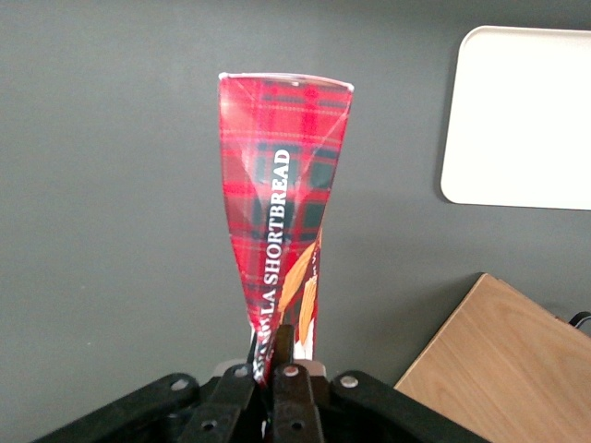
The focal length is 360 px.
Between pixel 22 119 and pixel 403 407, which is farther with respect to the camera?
pixel 22 119

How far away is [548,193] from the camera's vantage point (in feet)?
1.934

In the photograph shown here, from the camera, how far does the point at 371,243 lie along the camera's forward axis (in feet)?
2.015

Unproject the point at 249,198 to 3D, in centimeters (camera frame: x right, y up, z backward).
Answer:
(-1.5, 0.8, -11.1)

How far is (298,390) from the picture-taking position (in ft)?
0.343

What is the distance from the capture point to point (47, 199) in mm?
601

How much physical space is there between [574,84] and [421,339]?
0.483 meters

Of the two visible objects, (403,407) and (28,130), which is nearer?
(403,407)

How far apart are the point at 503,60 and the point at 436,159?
0.173 m

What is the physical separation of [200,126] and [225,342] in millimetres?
387

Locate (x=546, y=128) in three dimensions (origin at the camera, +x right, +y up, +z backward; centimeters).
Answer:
(39.4, 15.5, -56.5)

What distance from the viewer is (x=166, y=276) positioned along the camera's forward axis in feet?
2.077

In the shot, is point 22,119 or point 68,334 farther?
point 68,334

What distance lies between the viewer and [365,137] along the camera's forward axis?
0.572m

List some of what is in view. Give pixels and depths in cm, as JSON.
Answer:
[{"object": "tray", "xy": [517, 114], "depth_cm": 56.0}, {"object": "plaid box", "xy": [282, 197], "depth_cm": 10.9}]

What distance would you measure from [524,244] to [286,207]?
2.092 feet

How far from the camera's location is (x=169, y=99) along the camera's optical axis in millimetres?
561

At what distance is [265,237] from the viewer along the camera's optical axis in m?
0.111
